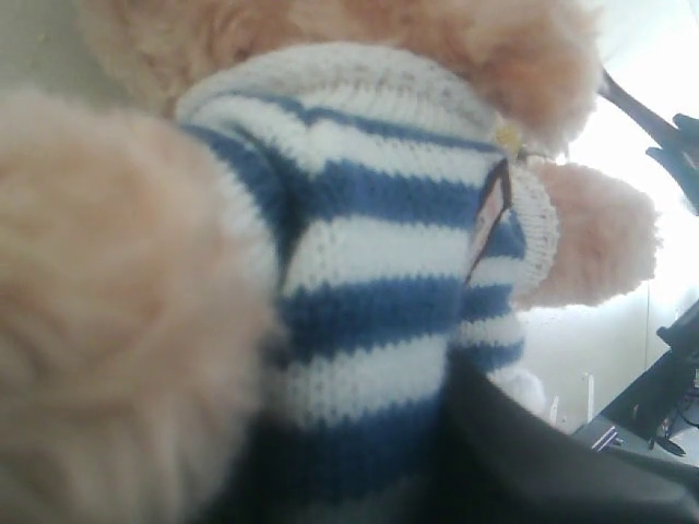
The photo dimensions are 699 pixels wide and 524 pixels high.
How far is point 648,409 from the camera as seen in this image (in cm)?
117.2

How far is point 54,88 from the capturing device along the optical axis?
0.538 feet

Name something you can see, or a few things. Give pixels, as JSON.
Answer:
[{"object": "teddy bear", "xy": [371, 274]}]

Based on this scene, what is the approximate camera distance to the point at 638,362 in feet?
2.57

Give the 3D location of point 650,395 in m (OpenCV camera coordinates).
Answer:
(0.646, 0.337, 1.159)

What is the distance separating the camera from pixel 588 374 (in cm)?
59.9

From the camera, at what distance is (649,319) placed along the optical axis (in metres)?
0.83

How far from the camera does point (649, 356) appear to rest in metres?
0.83

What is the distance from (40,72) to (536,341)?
437mm

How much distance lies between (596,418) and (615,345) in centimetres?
11.4

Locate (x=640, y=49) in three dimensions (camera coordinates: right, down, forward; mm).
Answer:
(423, -272, 784)

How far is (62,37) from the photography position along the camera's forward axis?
0.17m

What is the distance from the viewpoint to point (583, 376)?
0.58 metres
